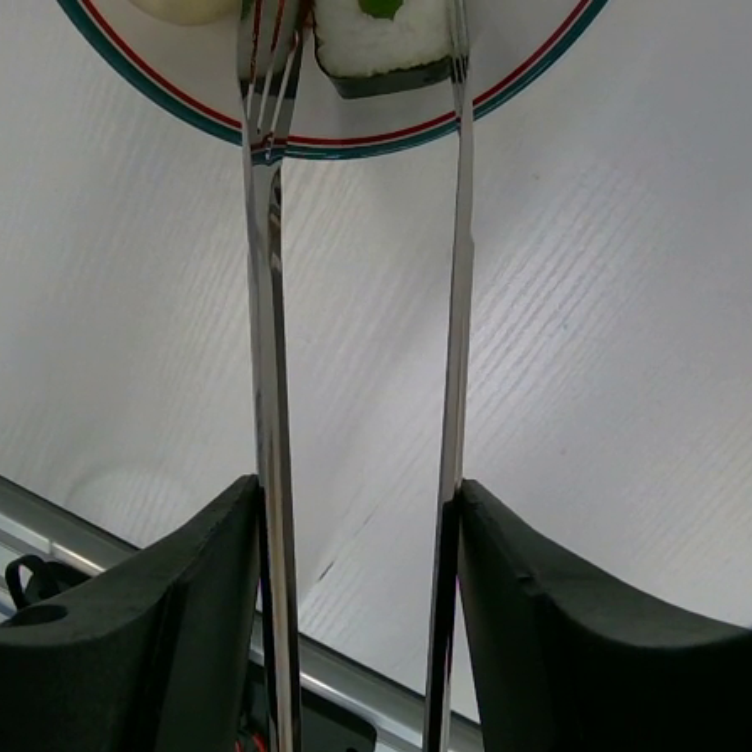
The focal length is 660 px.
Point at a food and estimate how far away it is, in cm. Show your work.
Position in the image: (377, 46)
Opposite edges: (317, 48), (450, 48)
Span in the image = 450 - 317 = 133 px
Actual span ≈ 3.9 cm
Depth = focal length · actual span / span in the image = 660 · 3.9 / 133 = 19.4 cm
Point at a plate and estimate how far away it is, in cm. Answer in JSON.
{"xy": [179, 66], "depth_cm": 21.1}
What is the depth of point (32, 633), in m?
0.061
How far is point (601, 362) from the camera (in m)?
0.254
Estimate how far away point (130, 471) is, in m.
0.303
